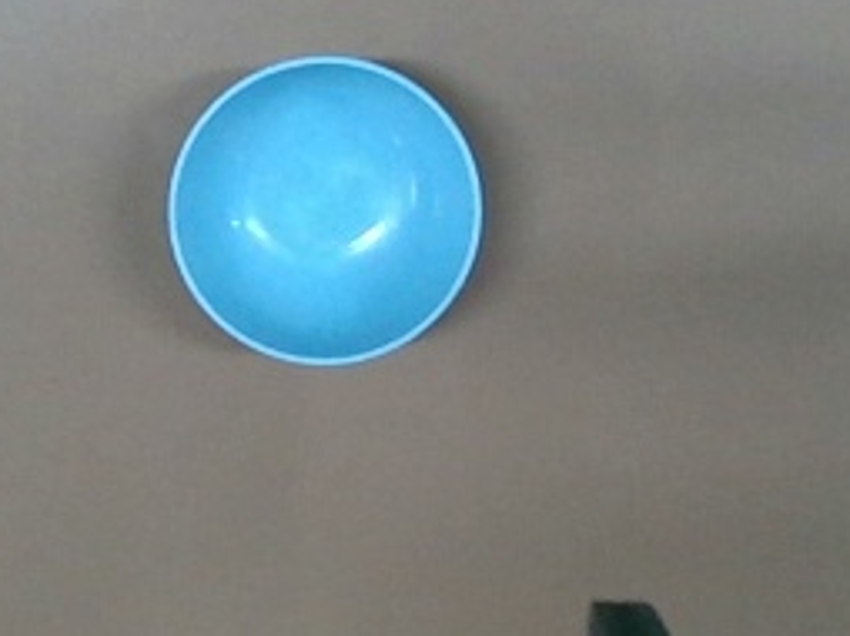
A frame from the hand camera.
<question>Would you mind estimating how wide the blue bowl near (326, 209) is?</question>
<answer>14cm</answer>
